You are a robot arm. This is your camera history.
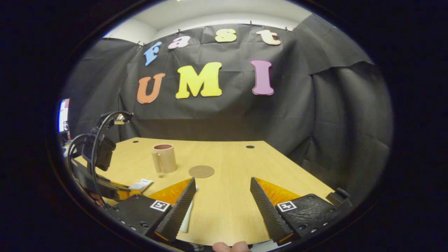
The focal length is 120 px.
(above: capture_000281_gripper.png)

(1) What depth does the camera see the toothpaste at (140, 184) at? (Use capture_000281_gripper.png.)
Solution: 8.4 in
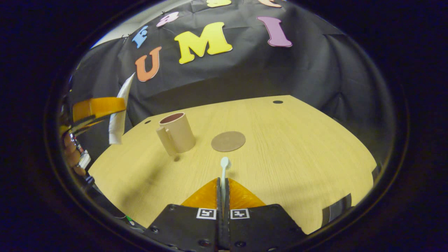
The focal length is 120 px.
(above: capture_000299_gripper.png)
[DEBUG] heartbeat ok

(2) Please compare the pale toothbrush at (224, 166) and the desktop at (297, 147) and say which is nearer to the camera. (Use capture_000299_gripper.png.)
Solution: The pale toothbrush
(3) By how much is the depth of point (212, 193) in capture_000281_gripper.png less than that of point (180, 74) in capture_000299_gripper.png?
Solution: 14.7 in
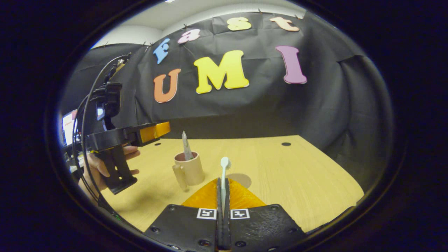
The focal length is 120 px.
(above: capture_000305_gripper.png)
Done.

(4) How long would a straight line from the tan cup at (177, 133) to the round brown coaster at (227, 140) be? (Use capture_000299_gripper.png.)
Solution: 5.2 in
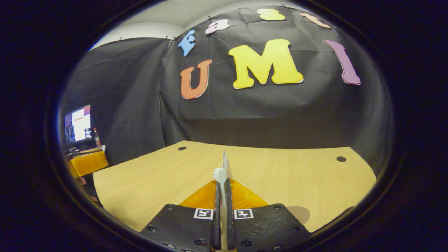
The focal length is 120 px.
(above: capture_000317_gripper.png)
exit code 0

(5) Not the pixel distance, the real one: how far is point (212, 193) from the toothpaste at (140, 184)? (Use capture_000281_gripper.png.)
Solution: 8.4 in
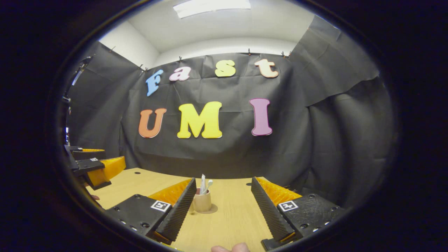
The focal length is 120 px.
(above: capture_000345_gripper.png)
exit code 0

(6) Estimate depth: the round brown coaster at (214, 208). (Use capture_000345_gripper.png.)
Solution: 14.0 in
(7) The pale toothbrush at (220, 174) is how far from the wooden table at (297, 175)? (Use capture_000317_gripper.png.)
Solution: 11.7 in
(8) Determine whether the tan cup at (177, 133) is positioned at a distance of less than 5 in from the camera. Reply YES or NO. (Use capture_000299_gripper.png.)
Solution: NO
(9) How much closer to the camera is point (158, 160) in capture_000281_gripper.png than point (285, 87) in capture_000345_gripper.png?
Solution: 21.1 in
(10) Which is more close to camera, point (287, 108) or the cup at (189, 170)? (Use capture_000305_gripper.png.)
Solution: The cup at (189, 170)
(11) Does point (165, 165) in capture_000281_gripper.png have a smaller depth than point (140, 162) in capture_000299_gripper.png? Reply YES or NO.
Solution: NO
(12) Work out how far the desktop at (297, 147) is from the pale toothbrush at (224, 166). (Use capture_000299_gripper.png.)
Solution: 7.0 in
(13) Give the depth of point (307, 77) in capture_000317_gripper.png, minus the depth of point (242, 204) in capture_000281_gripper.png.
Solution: 6.0 in
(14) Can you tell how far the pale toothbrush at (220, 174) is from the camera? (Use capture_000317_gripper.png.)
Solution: 5.0 in
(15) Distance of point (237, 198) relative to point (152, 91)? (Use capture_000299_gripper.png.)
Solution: 37.2 in
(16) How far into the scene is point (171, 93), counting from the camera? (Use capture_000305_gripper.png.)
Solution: 31.0 in
